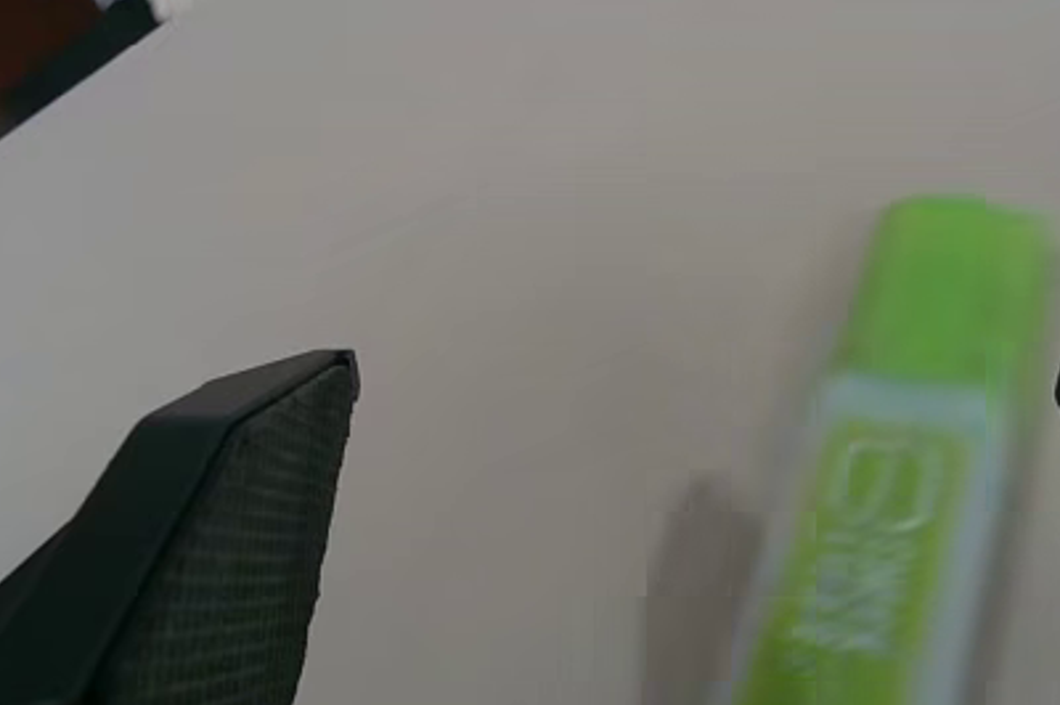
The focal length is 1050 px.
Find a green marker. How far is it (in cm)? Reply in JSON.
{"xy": [873, 581], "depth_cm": 12.7}
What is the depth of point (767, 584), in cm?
13.0
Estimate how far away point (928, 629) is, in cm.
12.2
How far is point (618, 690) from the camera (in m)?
0.136
